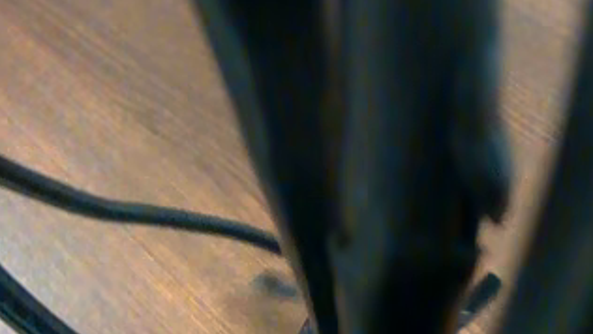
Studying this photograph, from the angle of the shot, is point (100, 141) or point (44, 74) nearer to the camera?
point (100, 141)

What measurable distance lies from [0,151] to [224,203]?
17.3 cm

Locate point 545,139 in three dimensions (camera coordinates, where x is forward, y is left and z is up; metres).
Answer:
(0.434, -0.185, 0.020)

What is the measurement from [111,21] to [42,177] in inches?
5.66

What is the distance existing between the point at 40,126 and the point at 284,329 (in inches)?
9.49

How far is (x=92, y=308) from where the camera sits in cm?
41.2

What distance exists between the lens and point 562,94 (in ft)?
1.479

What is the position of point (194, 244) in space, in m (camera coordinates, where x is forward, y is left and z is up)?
(0.425, 0.067, -0.052)

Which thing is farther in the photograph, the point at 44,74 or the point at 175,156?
the point at 44,74

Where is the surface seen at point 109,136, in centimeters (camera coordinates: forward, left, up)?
(46.9, 13.7, 2.4)

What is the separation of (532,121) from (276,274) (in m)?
0.219

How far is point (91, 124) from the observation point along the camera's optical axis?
0.474 meters

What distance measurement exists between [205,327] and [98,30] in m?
0.264

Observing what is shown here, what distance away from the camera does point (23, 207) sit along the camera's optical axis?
1.472 ft

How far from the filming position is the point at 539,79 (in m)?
0.457

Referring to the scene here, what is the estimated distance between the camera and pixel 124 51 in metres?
0.502

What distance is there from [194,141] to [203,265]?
0.311ft

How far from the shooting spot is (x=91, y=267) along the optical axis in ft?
1.393

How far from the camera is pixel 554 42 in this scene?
1.547 feet

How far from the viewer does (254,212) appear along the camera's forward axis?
430 mm
